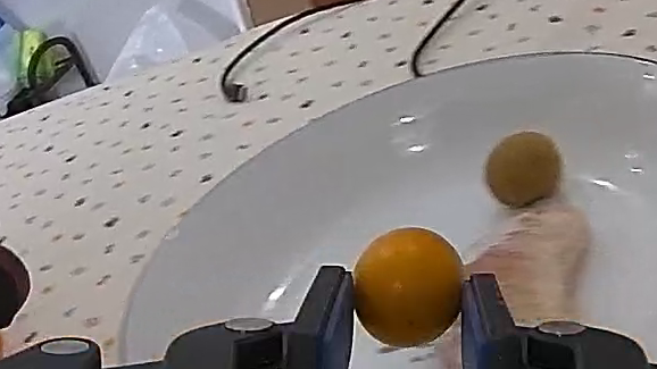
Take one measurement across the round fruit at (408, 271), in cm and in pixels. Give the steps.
Real size ≈ 1.9 cm
Edge pixels: (408, 228), (408, 345)
Size in pixels = 345 − 228 = 117 px
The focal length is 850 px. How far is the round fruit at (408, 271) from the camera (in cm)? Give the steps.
Distance = focal length × real size ÷ size in pixels = 850 × 1.9 ÷ 117 = 13.8 cm
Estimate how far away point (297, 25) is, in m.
0.594
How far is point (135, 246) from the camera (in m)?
0.390
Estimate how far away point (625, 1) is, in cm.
44.9
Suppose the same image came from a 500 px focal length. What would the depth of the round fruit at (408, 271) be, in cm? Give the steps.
Distance = focal length × real size ÷ size in pixels = 500 × 1.9 ÷ 117 = 8.1 cm
